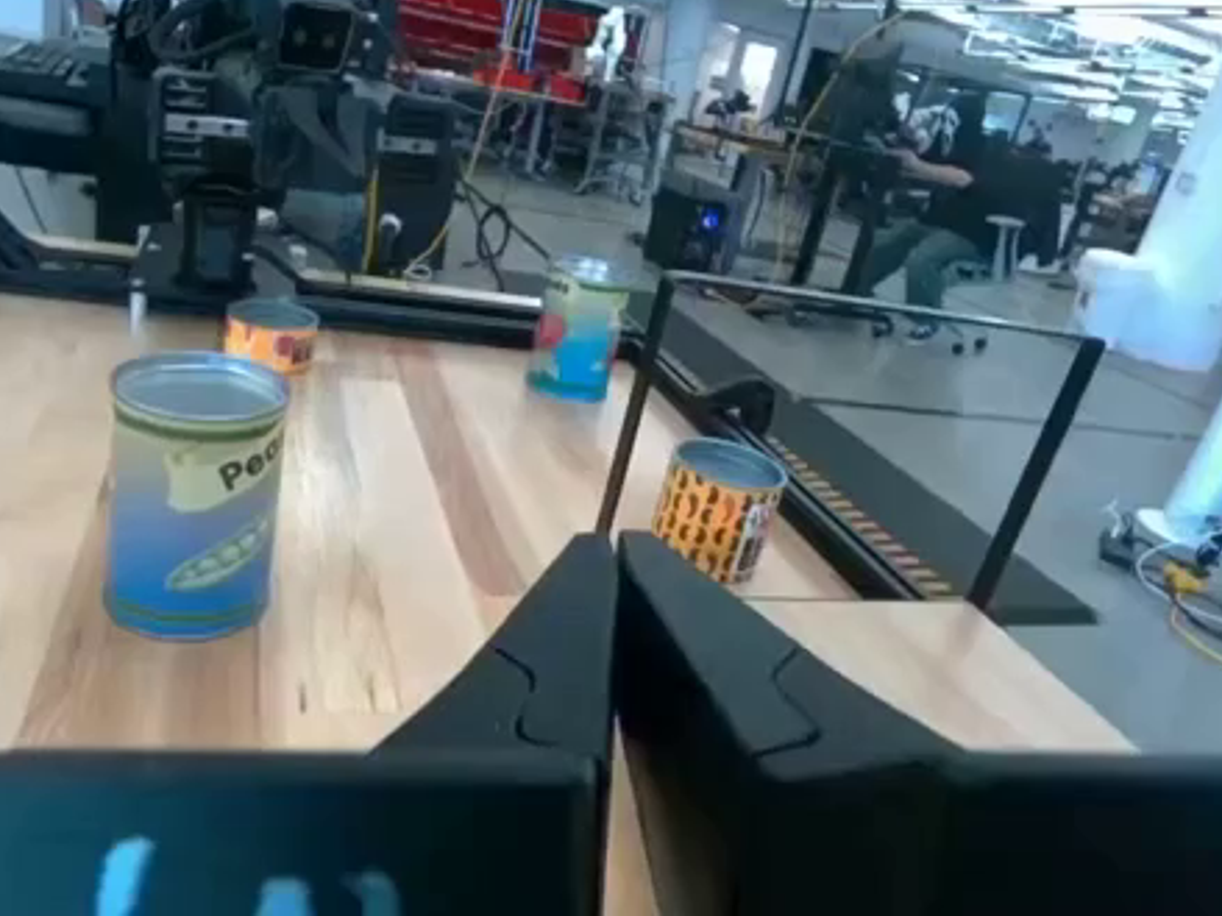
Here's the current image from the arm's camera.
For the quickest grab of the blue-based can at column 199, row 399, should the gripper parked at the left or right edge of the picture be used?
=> left
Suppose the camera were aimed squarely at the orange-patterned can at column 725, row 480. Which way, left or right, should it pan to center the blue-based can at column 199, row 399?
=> left
